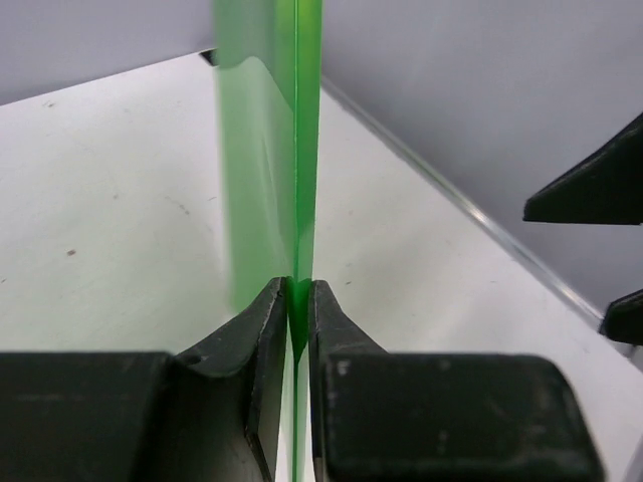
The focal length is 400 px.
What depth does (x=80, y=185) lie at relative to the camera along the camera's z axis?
40.3cm

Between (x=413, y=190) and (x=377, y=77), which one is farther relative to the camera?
(x=377, y=77)

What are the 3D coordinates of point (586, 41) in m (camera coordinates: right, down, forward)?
(0.264, -0.197, 0.378)

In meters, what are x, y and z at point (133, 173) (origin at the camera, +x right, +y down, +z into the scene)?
(-0.196, -0.078, 0.425)

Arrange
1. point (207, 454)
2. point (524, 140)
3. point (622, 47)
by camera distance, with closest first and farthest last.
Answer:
point (207, 454), point (622, 47), point (524, 140)

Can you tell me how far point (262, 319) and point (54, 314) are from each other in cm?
31.3

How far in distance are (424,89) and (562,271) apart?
0.292 meters

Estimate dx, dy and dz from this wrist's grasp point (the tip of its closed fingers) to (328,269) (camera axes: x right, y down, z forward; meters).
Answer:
(0.020, 0.009, 0.262)

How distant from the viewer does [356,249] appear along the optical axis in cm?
43.4

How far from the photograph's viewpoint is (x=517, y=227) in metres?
0.510

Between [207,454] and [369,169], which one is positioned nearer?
[207,454]

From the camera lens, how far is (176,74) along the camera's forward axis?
1.716 feet

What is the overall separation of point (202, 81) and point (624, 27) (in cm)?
46.4

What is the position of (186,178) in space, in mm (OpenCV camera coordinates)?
(-141, -74, 437)

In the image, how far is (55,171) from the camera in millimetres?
406

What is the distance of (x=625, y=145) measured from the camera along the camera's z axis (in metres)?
0.181

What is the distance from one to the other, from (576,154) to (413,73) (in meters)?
0.223

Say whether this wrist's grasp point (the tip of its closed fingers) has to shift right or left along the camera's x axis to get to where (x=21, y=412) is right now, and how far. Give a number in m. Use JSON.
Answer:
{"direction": "left", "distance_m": 0.018}

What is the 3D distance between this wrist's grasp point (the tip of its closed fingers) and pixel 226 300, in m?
0.237

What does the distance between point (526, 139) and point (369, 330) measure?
0.296 m

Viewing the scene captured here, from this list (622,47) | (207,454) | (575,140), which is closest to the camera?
(207,454)

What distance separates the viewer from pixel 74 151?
424 mm

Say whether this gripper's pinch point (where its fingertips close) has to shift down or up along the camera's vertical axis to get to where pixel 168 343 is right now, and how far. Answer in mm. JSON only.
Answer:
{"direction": "down", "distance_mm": 69}

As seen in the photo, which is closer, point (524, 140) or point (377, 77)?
point (524, 140)

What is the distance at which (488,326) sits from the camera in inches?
16.37

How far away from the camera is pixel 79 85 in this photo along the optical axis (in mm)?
477

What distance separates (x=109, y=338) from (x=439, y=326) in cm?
31.1
